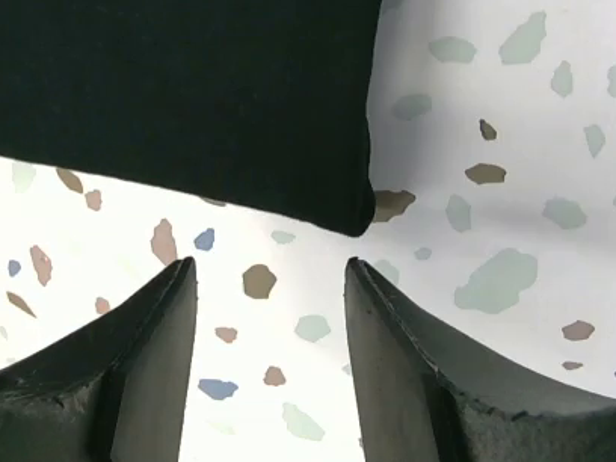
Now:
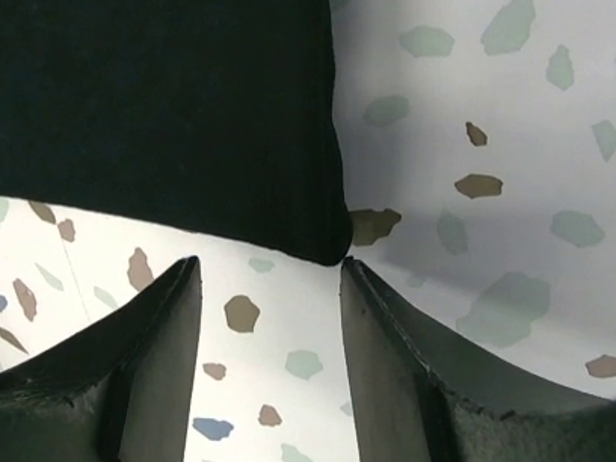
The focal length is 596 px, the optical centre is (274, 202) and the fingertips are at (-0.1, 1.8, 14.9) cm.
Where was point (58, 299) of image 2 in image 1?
[75, 265]
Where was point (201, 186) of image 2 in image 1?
[240, 163]
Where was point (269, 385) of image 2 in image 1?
[277, 348]
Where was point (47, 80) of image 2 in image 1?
[100, 60]
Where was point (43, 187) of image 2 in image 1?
[86, 158]
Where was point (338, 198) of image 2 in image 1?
[363, 179]
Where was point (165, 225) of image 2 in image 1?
[198, 198]
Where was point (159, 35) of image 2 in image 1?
[217, 28]
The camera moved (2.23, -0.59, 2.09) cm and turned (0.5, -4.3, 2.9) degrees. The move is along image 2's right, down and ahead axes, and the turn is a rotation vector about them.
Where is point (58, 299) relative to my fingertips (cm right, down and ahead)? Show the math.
In image 1: (75, 265)
Lens distortion: small
With the camera's turn undone = (75, 265) rotated by (-0.5, 4.3, -2.9) degrees = (127, 278)
Disparity in x = 127 - 58 = 69 px
Pixels from centre = 127 - 274 = -147 px
Depth = (focal length * move right - pixels from centre * move ahead) / disparity = (596 * 2.23 - (-147) * 2.09) / 69 = (1329.08 - (-307.23)) / 69 = 1636.31 / 69 = 23.7 cm
Right of the camera = (x - centre x) * depth / focal length = (58 - 274) * 23.7 / 596 = -8.6 cm
Down from the camera = (y - centre y) * depth / focal length = (299 - 202) * 23.7 / 596 = 3.9 cm
From the fingertips = (right, down, depth) - fingertips = (-8.6, 3.9, 23.7) - (-0.1, 1.8, 14.9) = (-8.5, 2.1, 8.8) cm
Would the fingertips close on that exact spot? no
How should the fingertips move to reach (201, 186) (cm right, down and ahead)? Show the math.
In image 1: (240, 163)
Lens distortion: small
With the camera's turn undone = (240, 163) rotated by (-0.5, 4.3, -2.9) degrees = (283, 169)
Disparity in x = 283 - 201 = 82 px
Pixels from centre = 283 - 274 = 9 px
Depth = (focal length * move right - pixels from centre * move ahead) / disparity = (596 * 2.23 - 9 * 2.09) / 82 = (1329.08 - 18.81) / 82 = 1310.27 / 82 = 16.0 cm
Right of the camera = (x - centre x) * depth / focal length = (201 - 274) * 16.0 / 596 = -2.0 cm
Down from the camera = (y - centre y) * depth / focal length = (186 - 202) * 16.0 / 596 = -0.4 cm
From the fingertips = (right, down, depth) - fingertips = (-2.0, -0.4, 16.0) - (-0.1, 1.8, 14.9) = (-1.9, -2.2, 1.1) cm
Would the fingertips close on that exact spot? no
